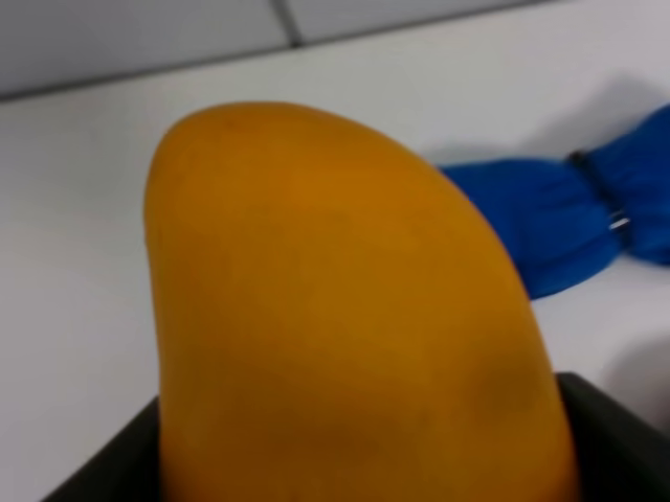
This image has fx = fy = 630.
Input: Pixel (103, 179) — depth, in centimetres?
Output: ~33 centimetres
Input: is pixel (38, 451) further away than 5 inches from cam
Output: Yes
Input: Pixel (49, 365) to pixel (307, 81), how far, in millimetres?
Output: ~196 millimetres
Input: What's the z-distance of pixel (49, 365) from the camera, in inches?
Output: ~13 inches
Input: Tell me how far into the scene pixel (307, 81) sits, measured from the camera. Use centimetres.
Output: ~33 centimetres
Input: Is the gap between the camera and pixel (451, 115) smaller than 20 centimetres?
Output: No
